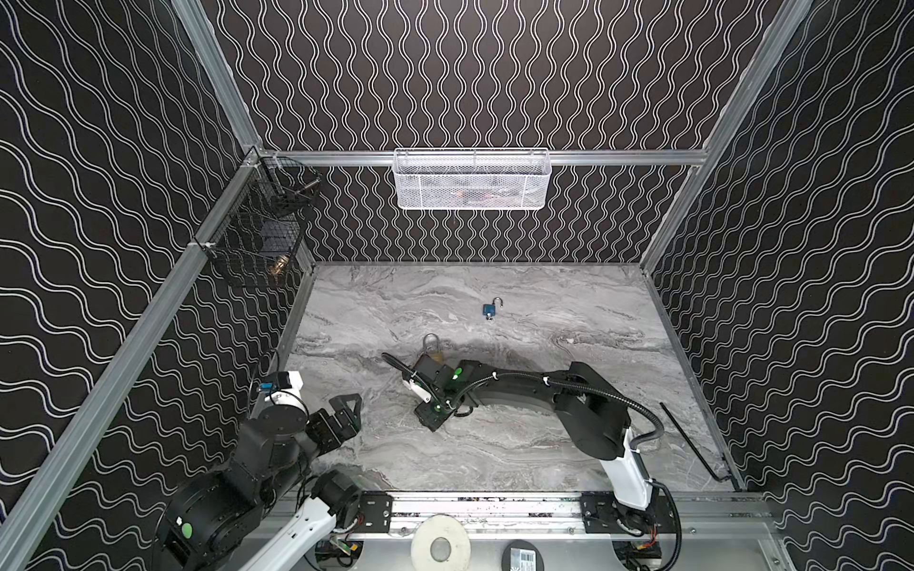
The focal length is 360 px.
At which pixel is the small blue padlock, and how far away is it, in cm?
(488, 309), 109.0 cm
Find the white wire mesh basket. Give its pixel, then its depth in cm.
(446, 181), 61.6 cm
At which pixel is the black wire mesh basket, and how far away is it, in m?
(255, 241), 0.956 m
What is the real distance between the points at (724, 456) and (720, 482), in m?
0.102
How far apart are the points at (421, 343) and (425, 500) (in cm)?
40.1
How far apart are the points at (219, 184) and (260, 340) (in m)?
0.410
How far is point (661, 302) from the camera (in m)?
1.191
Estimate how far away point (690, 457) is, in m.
0.836
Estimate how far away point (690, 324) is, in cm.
103.1
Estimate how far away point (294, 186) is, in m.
1.036
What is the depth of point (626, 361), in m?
0.994
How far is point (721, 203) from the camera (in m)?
0.912
